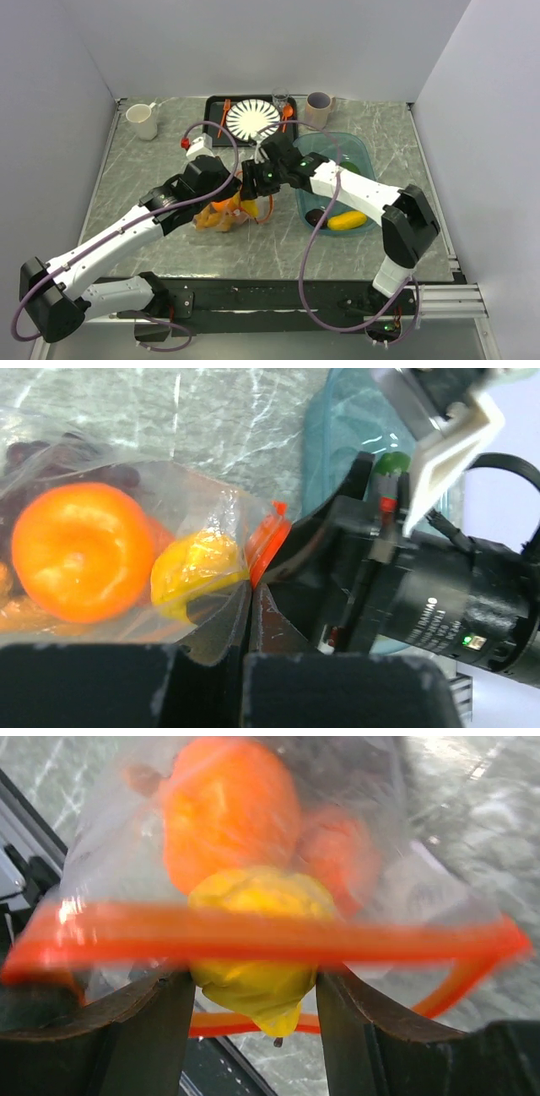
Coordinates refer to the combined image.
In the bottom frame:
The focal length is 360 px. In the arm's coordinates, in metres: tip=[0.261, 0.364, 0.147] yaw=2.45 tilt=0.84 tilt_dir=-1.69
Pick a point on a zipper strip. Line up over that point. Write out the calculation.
Zipper strip: pixel (242, 932)
Going straight down, the gripper lands at: (254, 956)
Gap right in the image: about 0.023 m (measured in the arm's xy plane; from this camera angle, the point appears left of the landing spot)
Gap up in the image: about 0.023 m
Image right, in the arm's axes = (cos(yaw), sin(yaw)) = (cos(2.45), sin(2.45)) = (-0.770, 0.638)
Image up, in the arm's axes = (-sin(yaw), cos(yaw)) = (-0.638, -0.770)
Move = gap right * image right + gap up * image up = 0.023 * (-0.770, 0.638) + 0.023 * (-0.638, -0.770) = (-0.032, -0.003) m
Goal = tip + move = (0.261, 0.364) + (-0.032, -0.003) = (0.229, 0.361) m
Distance to move = sqrt((-0.032)^2 + (-0.003)^2) = 0.032 m
Lined up before moving (within 0.02 m)? 0.032 >= 0.02, so no
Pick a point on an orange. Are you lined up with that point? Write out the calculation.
Orange: pixel (228, 808)
Going straight down, the gripper lands at: (254, 956)
Gap right in the image: about -0.021 m
Gap up in the image: about 0.061 m
Image right, in the arm's axes = (cos(yaw), sin(yaw)) = (cos(2.45), sin(2.45)) = (-0.770, 0.638)
Image up, in the arm's axes = (-sin(yaw), cos(yaw)) = (-0.638, -0.770)
Move = gap right * image right + gap up * image up = -0.021 * (-0.770, 0.638) + 0.061 * (-0.638, -0.770) = (-0.023, -0.060) m
Goal = tip + move = (0.261, 0.364) + (-0.023, -0.060) = (0.238, 0.304) m
Distance to move = sqrt((-0.023)^2 + (-0.060)^2) = 0.064 m
Lined up (within 0.02 m)? 0.064 >= 0.02, so no
